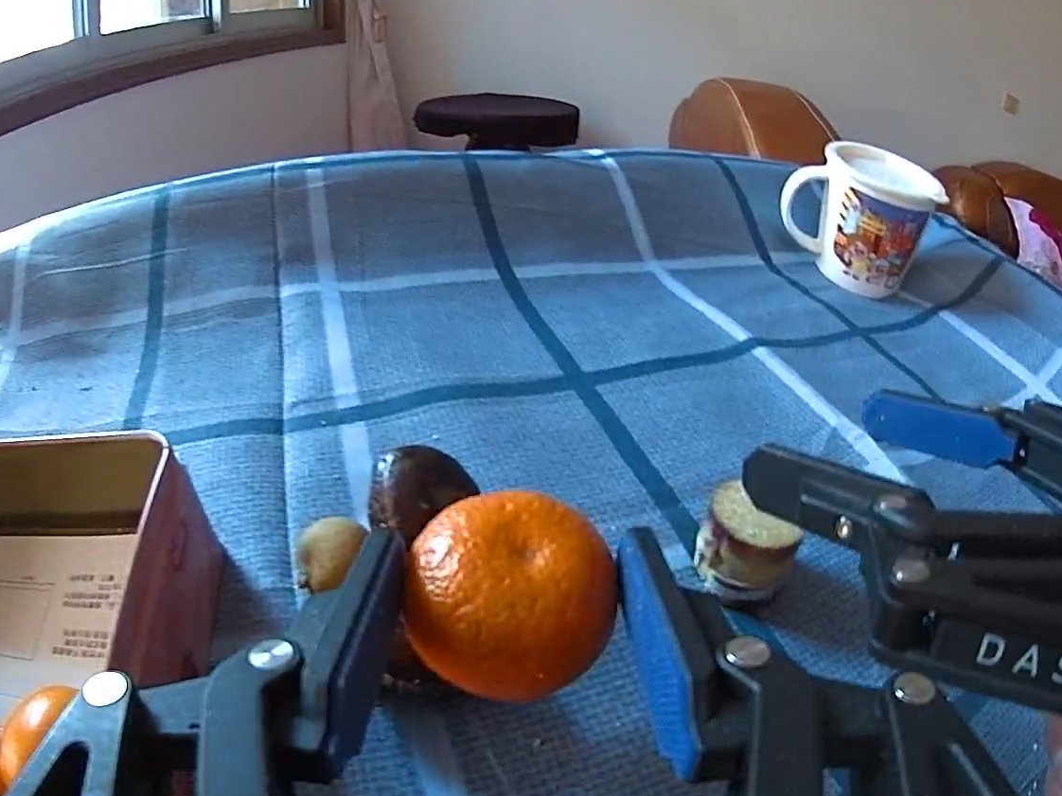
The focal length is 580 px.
Of the small orange seen at x=513, y=574 and the blue checked cloth, the more remote from the camera is the blue checked cloth.
The span of the small orange seen at x=513, y=574 from edge to edge is 4.2 cm.
